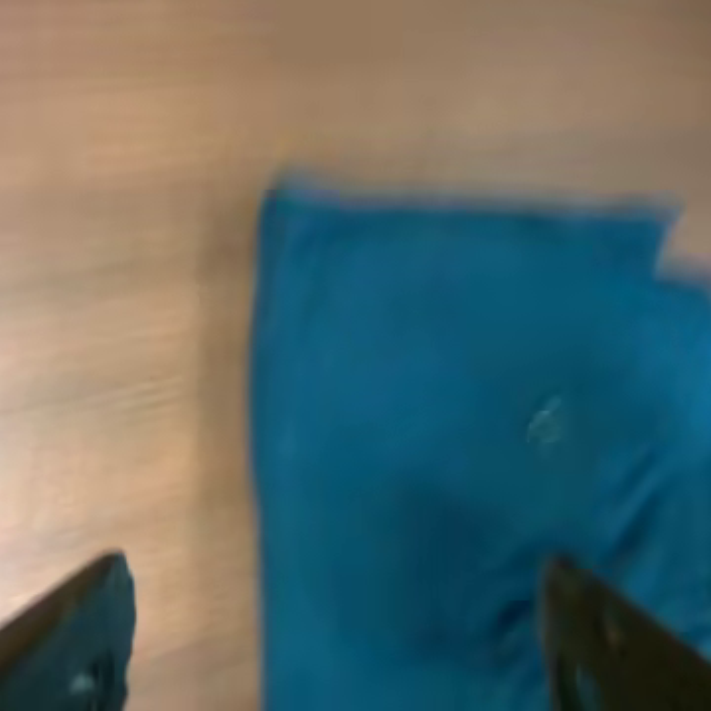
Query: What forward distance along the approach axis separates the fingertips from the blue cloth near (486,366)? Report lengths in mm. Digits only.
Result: 213
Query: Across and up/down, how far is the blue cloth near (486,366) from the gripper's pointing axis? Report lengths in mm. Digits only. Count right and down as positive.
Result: [72, 71]
